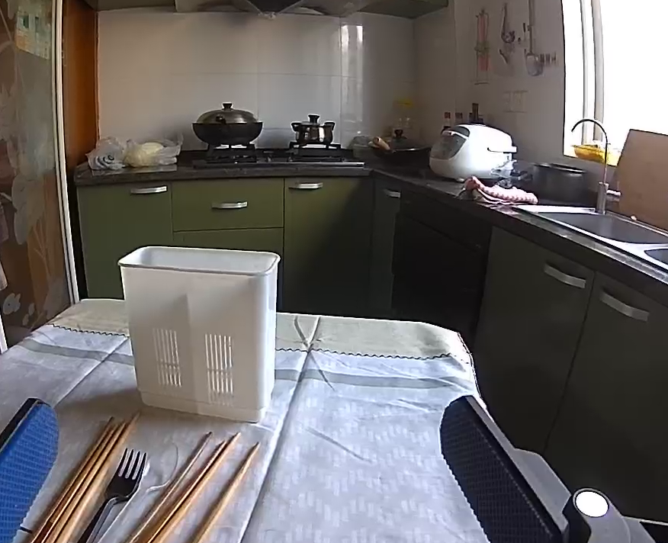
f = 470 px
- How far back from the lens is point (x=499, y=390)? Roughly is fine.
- around 120 cm
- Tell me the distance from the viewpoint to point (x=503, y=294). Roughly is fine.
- around 118 cm
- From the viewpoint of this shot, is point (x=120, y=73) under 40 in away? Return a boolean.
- false
